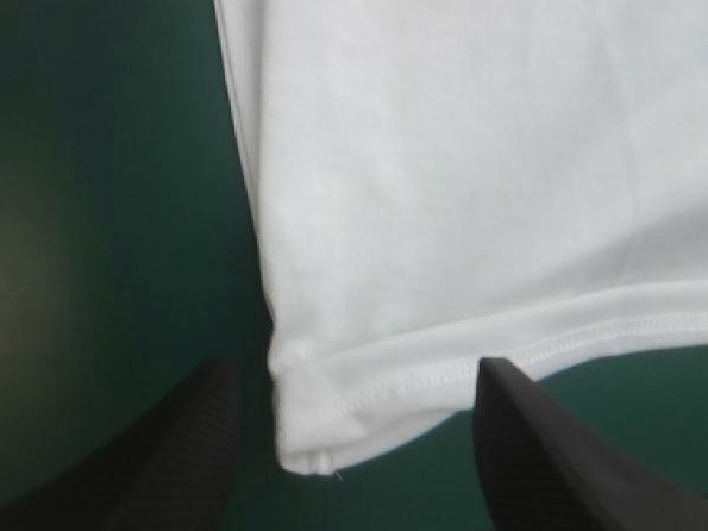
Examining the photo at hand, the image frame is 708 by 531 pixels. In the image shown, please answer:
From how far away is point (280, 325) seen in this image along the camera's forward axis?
0.645 ft

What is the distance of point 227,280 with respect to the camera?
203 mm

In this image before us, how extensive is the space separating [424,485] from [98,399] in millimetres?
120

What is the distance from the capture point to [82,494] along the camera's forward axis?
0.072 metres

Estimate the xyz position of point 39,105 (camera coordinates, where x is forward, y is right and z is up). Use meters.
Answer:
(0.189, -0.101, 0.052)

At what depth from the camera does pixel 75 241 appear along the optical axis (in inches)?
7.62

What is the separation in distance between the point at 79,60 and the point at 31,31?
0.016m

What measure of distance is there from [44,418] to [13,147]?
8.9 cm

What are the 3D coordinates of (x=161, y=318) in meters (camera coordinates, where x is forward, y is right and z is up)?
(0.201, -0.065, -0.018)

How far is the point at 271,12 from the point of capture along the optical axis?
0.199m

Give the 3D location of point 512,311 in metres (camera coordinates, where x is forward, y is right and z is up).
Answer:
(0.221, 0.059, -0.017)

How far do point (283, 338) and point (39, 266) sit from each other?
0.269 feet

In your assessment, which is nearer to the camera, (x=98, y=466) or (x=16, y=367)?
(x=98, y=466)

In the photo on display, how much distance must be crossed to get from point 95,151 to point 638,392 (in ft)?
0.720

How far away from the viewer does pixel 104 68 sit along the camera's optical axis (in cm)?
19.1

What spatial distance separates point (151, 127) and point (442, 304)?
0.389 feet

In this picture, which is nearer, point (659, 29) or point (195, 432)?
point (195, 432)

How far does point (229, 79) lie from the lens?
199 mm

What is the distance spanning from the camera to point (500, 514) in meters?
0.105

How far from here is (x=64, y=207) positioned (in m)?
0.193

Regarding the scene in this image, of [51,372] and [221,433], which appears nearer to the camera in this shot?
[221,433]
